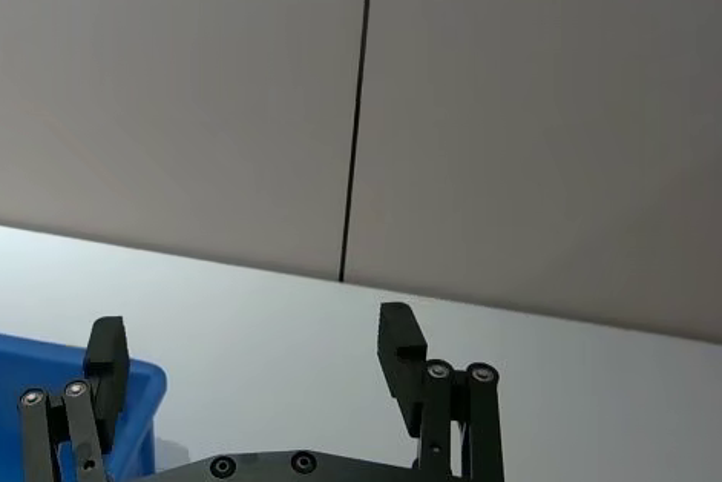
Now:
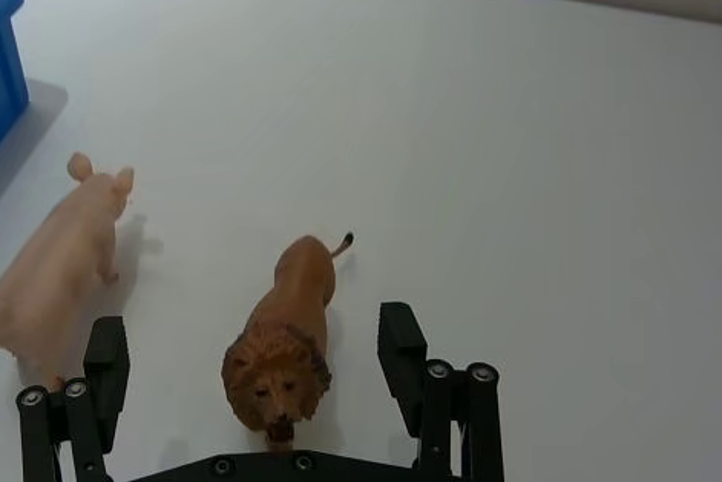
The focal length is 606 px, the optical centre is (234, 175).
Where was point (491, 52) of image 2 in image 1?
[564, 391]
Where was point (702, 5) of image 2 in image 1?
out of view
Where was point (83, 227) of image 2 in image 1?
out of view
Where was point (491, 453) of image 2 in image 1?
on the gripper
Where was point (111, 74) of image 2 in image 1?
[223, 428]
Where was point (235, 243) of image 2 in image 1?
out of view
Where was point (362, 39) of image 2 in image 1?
hidden
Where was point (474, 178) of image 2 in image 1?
out of view
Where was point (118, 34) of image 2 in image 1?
[223, 381]
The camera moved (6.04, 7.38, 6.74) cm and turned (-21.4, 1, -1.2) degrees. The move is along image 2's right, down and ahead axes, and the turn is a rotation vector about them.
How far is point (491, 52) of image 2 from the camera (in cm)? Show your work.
In image 1: (564, 391)
Lens distortion: small
Without the rotation = (564, 391) rotated by (21.4, -1, 1.2) degrees = (529, 162)
Disparity in y = 162 − 52 = 110 px
Pixels from centre = 162 − 175 = -13 px
Depth = (focal length × move down − pixels from centre × move ahead) ÷ disparity = (606 × 7.38 − (-13) × 6.74) ÷ 110 = (4472.28 − (-87.62)) ÷ 110 = 4559.9 ÷ 110 = 41.5 cm
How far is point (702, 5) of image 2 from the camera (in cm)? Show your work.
In image 1: out of view, so can't triangulate
Estimated depth ≈ 43.8 cm
